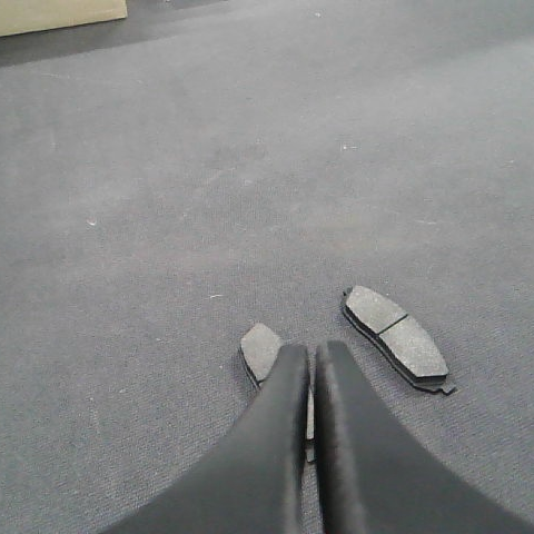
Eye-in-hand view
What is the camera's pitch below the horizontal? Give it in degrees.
approximately 44 deg
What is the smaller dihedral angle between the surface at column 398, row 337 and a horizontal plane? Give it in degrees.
approximately 1 deg
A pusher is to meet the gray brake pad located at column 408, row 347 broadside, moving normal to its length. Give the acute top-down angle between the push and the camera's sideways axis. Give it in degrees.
approximately 26 deg
